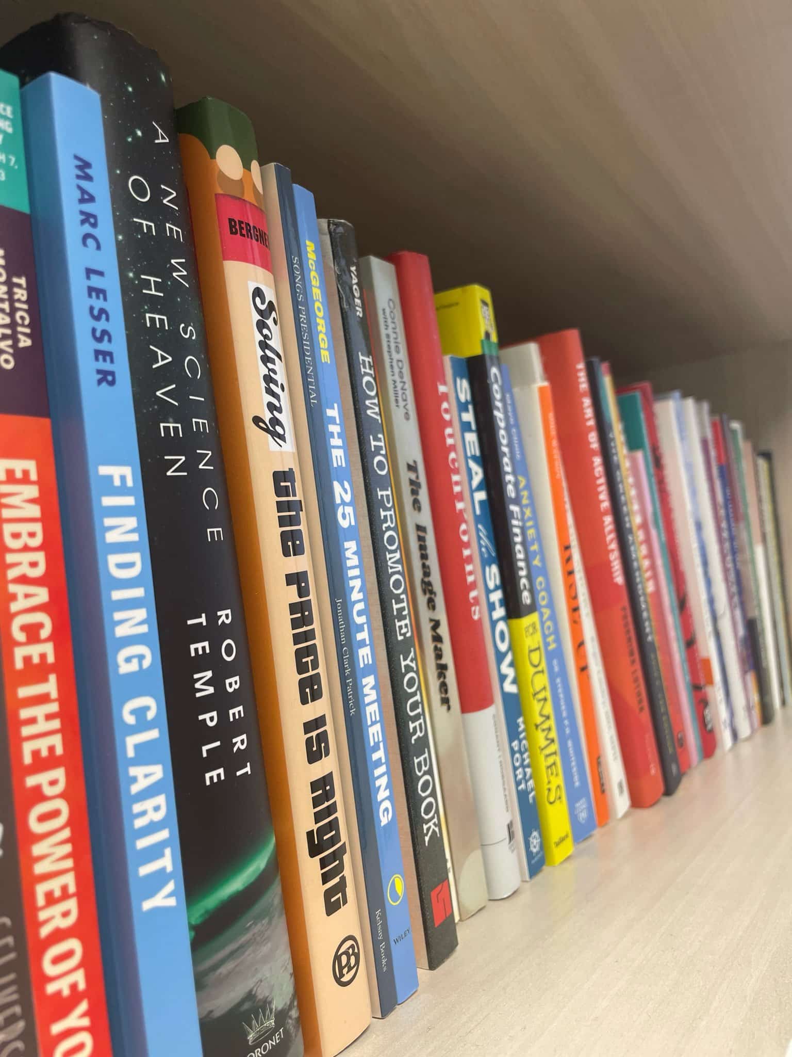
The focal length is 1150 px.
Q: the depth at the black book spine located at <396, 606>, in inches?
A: About 13.5 in.
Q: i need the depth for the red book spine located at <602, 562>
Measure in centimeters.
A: About 46.8 cm.
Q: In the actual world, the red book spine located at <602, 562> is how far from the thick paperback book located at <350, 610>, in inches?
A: About 6.9 in.
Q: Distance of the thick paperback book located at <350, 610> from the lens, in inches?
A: About 12.7 in.
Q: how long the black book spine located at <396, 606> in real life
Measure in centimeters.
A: About 22.4 cm.
